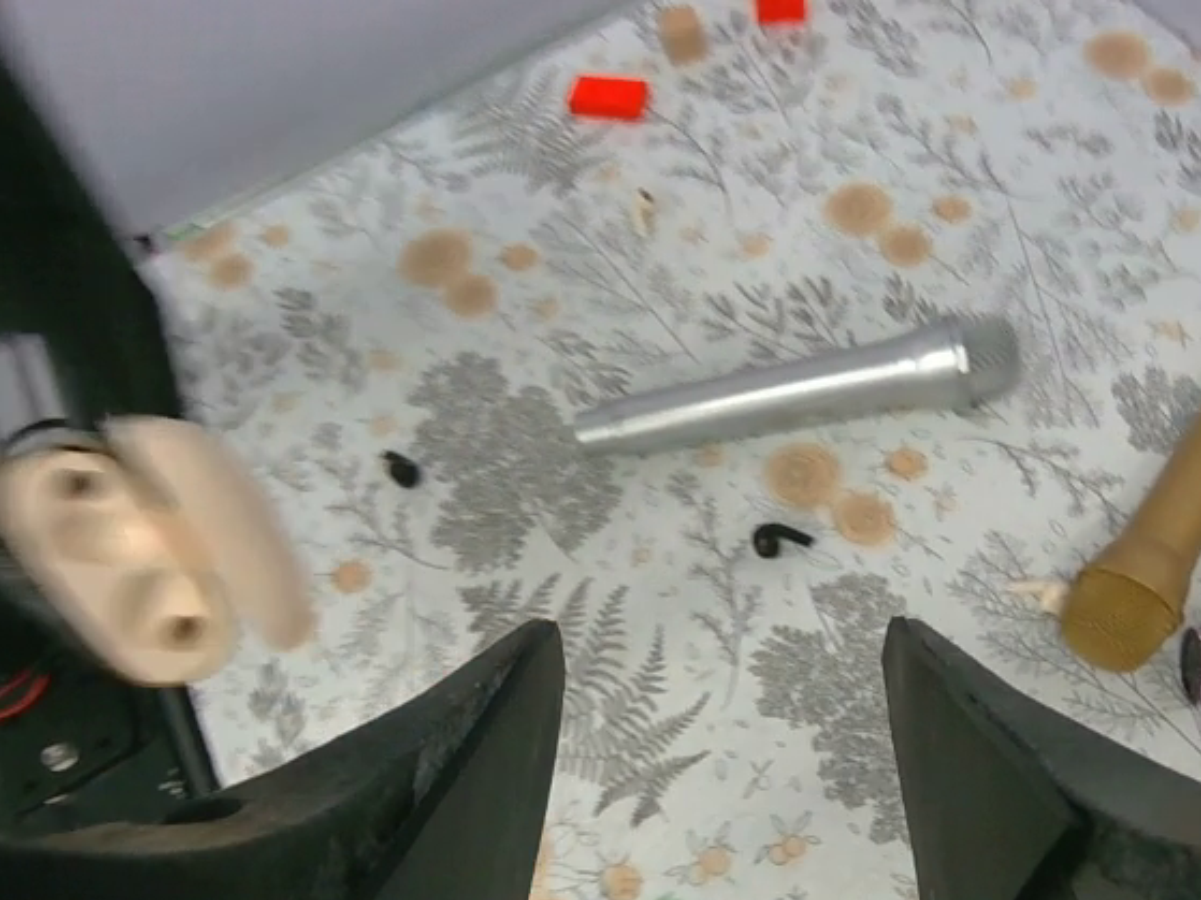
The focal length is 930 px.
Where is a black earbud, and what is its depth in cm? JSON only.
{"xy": [772, 531], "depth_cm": 47.4}
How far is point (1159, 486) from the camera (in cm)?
44.2
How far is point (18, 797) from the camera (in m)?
0.47
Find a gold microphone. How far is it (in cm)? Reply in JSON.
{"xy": [1124, 600], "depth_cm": 40.8}
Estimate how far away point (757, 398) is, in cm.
48.3
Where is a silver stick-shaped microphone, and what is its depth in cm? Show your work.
Location: (948, 364)
Edges: (592, 451), (1018, 348)
Apparent size = sqrt((1018 - 592)**2 + (451 - 348)**2) = 438 px
Actual size ~ 22.6 cm
Distance = focal length * actual size / apparent size = 930 * 22.6 / 438 = 48.0 cm
